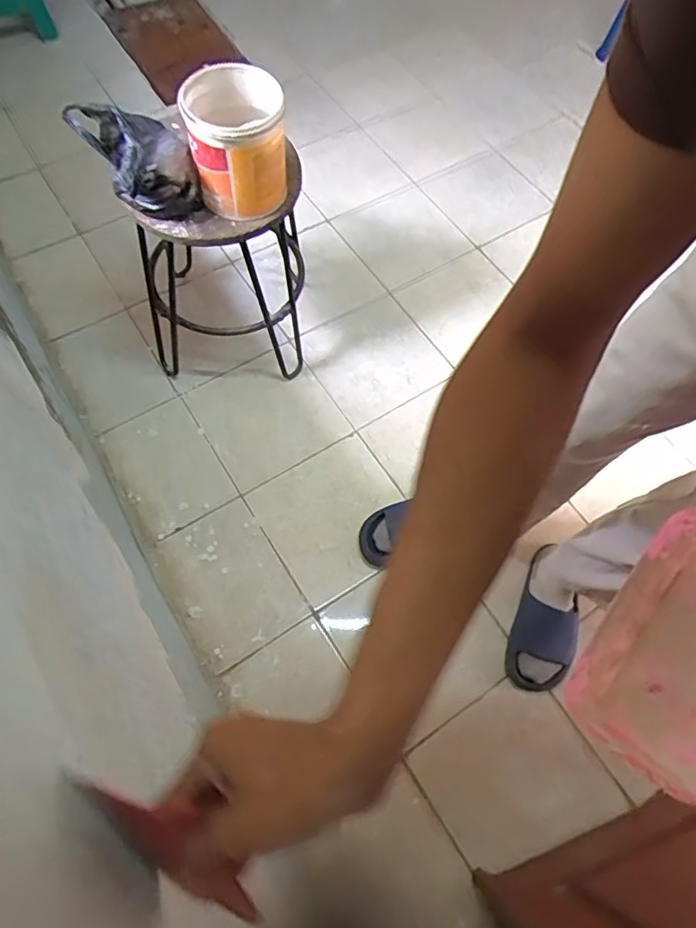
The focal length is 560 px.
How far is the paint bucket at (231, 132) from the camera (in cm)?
91.8
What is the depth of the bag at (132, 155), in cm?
93.8
